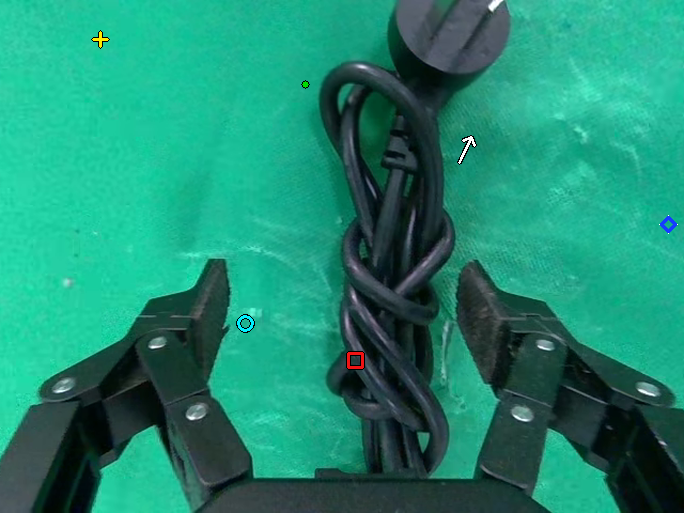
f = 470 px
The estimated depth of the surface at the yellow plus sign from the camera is 6.1 inches.
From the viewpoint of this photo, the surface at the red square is 6.1 inches away.
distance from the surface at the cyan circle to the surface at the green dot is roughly 3.4 inches
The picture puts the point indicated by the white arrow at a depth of 6.6 inches.
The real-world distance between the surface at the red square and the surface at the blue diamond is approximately 4.8 inches.
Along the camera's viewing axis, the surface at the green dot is 6.2 inches out.
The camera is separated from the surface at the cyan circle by 6.7 inches.
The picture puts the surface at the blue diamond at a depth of 6.8 inches.
